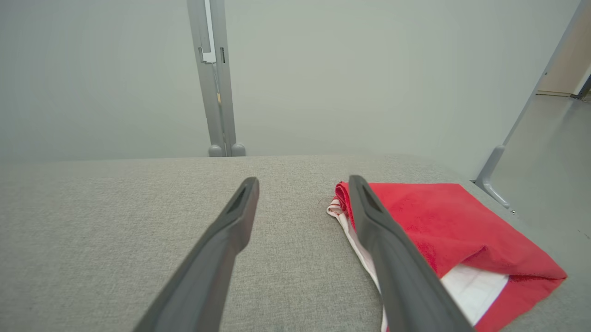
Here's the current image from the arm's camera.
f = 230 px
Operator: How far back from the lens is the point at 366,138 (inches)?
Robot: About 28.6in.
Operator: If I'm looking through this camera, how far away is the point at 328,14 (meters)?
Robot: 0.530m from the camera.
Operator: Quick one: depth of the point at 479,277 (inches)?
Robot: Maybe 7.9in.
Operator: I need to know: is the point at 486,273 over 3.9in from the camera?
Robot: yes
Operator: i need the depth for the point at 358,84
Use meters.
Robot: It's 0.629m away.
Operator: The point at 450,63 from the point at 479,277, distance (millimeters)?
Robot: That's roughly 631mm.
